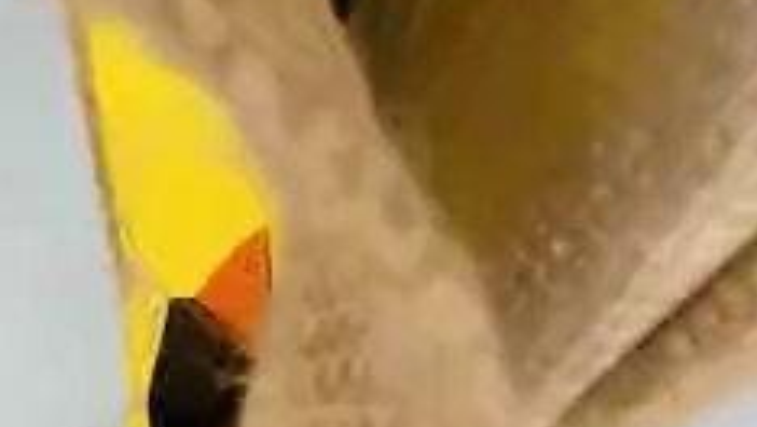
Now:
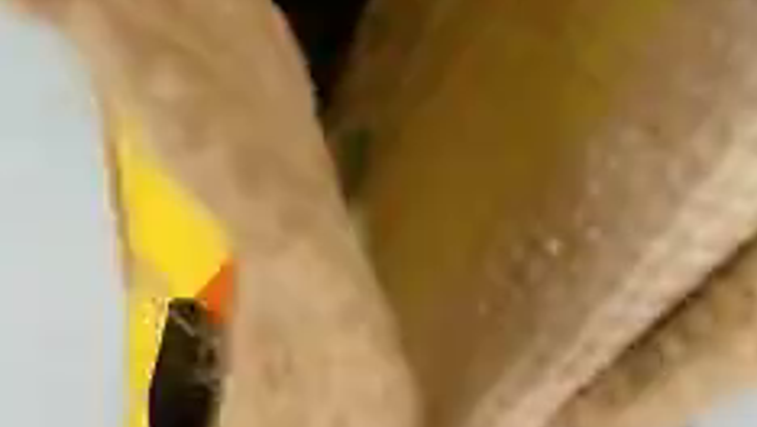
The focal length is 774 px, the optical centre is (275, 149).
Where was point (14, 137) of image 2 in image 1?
out of view
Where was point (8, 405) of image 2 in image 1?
out of view
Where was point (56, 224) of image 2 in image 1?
out of view
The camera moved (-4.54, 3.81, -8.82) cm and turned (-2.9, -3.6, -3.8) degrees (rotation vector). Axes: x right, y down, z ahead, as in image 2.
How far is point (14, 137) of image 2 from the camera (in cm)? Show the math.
Same point in image 1: out of view, so can't triangulate
Depth ≈ 101.6 cm
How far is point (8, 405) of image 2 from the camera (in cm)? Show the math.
Same point in image 1: out of view, so can't triangulate
Depth ≈ 113.3 cm
